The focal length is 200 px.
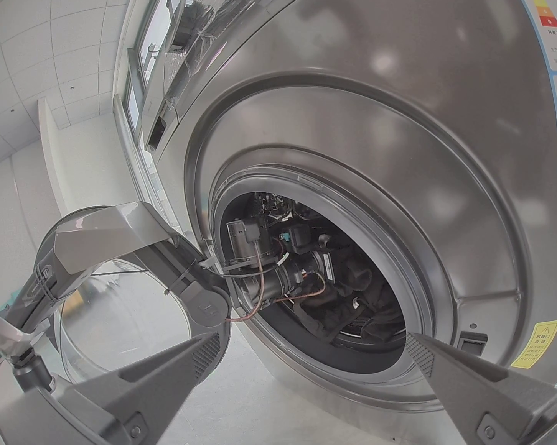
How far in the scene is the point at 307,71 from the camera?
0.10m

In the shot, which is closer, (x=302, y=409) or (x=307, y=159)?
(x=307, y=159)

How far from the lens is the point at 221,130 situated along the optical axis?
0.19m

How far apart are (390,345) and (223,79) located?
0.37 metres

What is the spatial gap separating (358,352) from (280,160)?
1.002 feet

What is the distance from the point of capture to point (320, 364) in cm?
27.5

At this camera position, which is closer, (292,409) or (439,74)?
(439,74)

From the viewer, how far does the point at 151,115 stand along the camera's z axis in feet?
0.92

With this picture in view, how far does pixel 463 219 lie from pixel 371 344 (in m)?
0.27

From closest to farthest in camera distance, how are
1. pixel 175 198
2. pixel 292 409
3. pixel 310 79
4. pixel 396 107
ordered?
pixel 396 107 → pixel 310 79 → pixel 175 198 → pixel 292 409

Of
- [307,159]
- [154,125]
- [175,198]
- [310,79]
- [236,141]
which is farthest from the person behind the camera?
[175,198]

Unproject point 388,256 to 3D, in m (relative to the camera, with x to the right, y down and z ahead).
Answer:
(0.071, 0.022, 0.117)

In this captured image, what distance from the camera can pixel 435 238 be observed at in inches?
3.66

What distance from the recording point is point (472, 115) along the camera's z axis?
0.178 feet

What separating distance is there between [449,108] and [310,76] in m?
0.08

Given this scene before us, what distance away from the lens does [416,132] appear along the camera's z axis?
0.08 meters

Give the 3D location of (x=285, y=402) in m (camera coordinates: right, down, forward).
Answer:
(0.002, 0.536, 0.463)

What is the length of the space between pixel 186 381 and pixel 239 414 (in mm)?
671

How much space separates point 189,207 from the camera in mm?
333

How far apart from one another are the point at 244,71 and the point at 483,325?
248 millimetres

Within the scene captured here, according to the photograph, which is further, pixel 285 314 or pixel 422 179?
pixel 285 314

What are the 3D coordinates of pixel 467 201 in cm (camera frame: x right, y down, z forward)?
(9.1, -1.2, 7.1)

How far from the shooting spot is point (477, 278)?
78mm
